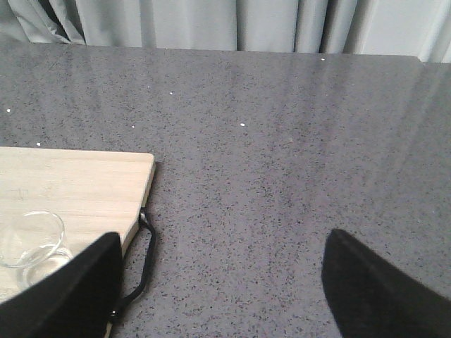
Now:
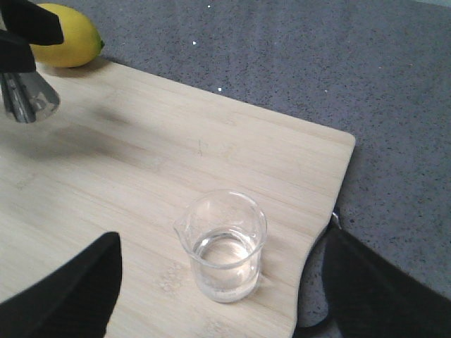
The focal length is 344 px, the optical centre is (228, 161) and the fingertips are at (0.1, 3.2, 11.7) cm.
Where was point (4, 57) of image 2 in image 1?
out of view
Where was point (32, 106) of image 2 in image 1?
out of view
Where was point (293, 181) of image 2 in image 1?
[106, 198]
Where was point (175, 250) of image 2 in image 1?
[3, 280]
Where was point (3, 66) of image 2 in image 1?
out of view
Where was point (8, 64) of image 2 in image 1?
out of view
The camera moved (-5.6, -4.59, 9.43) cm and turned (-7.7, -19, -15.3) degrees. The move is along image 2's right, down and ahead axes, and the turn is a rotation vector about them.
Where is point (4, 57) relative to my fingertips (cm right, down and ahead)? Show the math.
In image 1: out of view, so can't triangulate
Depth by eye ≈ 20.9 cm
Right of the camera ≈ -13.4 cm
Down from the camera ≈ -6.3 cm
Offset = (right, down, depth) - fingertips = (-13.4, -6.3, 20.9) - (0.1, 3.2, 11.7) = (-13.5, -9.5, 9.2) cm
Would closing now pinch that exact spot? no
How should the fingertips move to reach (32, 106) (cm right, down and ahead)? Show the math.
In image 1: out of view, so can't triangulate
Depth by eye ≈ 26.3 cm
Right of the camera ≈ -14.8 cm
Down from the camera ≈ -4.1 cm
Offset = (right, down, depth) - fingertips = (-14.8, -4.1, 26.3) - (0.1, 3.2, 11.7) = (-14.9, -7.3, 14.6) cm
Would closing now pinch that exact spot? no
